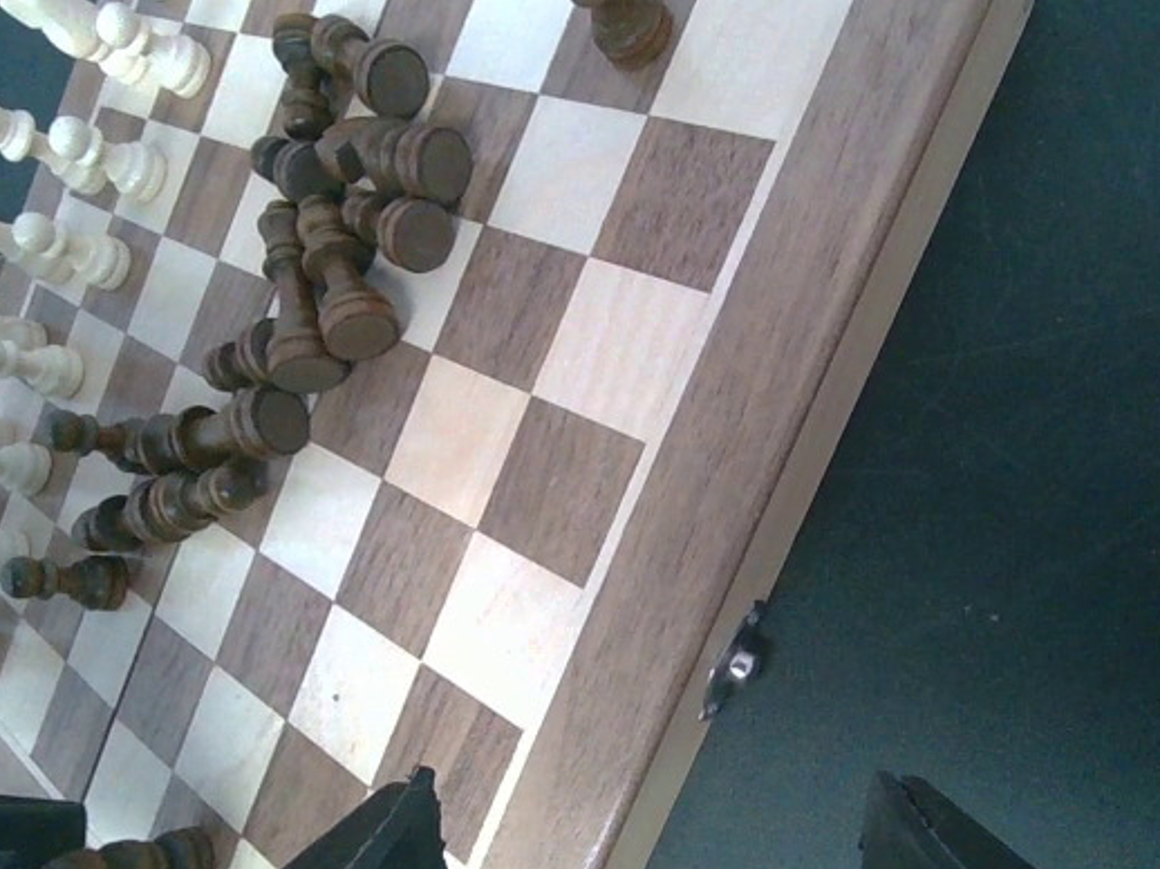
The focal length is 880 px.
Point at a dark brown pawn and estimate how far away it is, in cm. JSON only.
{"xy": [384, 70], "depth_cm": 19.5}
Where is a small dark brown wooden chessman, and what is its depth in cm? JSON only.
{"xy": [95, 581], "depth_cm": 23.2}
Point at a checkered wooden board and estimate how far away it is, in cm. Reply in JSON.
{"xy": [379, 621], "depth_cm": 19.4}
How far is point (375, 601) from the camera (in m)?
0.195
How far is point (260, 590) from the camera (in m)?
0.213
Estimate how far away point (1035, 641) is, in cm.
15.3
